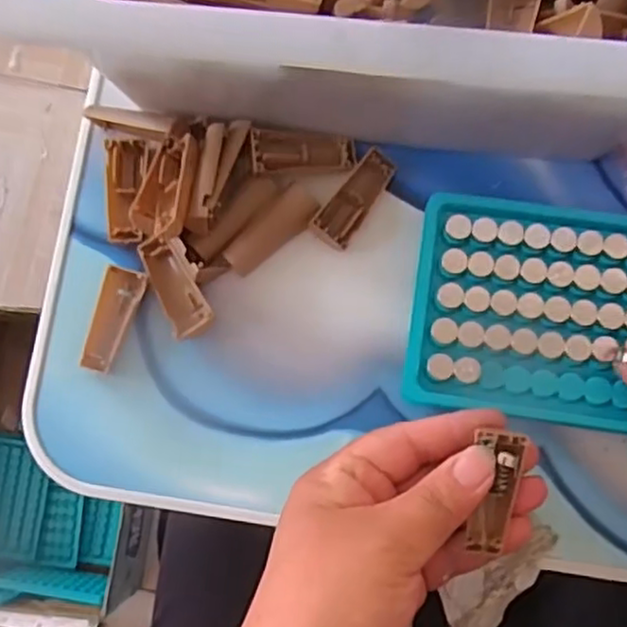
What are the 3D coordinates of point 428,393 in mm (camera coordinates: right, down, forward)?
(51, 36, 299)

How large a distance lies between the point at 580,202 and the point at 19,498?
2.415 ft

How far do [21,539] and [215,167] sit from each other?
0.664 meters

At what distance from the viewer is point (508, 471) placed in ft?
0.871

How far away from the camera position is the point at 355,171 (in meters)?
0.324

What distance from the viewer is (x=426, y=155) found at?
33.0cm

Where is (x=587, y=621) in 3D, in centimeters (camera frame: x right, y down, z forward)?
(15.7, 17.7, 38.0)

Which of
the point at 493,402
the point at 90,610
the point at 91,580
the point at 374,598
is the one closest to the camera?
the point at 374,598

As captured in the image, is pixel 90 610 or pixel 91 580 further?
pixel 91 580

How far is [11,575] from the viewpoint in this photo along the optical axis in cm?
74.6

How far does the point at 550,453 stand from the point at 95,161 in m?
0.262

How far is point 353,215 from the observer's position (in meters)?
0.322

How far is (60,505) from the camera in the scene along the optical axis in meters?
0.811

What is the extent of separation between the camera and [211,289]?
0.323 meters

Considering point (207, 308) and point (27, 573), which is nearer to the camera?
point (207, 308)

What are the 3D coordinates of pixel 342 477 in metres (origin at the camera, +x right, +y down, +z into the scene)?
(0.012, 0.064, 0.262)

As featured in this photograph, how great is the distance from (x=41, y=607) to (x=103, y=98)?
0.570 metres

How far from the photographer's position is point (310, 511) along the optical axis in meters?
0.251

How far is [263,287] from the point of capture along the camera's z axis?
324 mm

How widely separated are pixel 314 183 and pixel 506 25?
0.104 meters

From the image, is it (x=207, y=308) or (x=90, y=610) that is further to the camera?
(x=90, y=610)

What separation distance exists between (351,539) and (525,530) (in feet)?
0.271

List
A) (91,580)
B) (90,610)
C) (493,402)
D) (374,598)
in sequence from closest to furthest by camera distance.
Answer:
1. (374,598)
2. (493,402)
3. (90,610)
4. (91,580)
